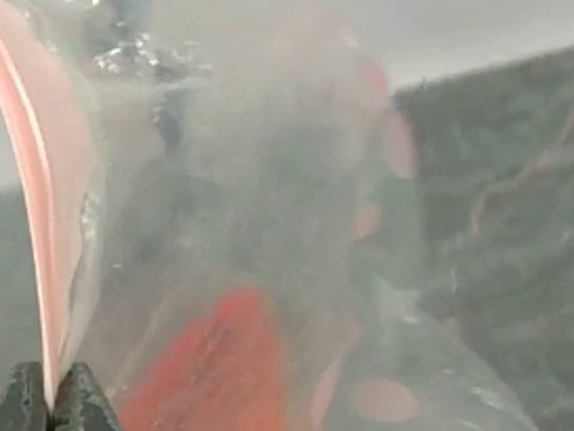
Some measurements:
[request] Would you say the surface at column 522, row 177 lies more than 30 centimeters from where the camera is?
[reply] yes
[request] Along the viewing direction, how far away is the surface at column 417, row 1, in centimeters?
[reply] 72.7
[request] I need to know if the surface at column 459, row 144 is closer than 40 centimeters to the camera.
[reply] no
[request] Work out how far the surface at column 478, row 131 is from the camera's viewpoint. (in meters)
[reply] 0.681
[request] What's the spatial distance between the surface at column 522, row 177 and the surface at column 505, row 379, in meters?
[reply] 0.163
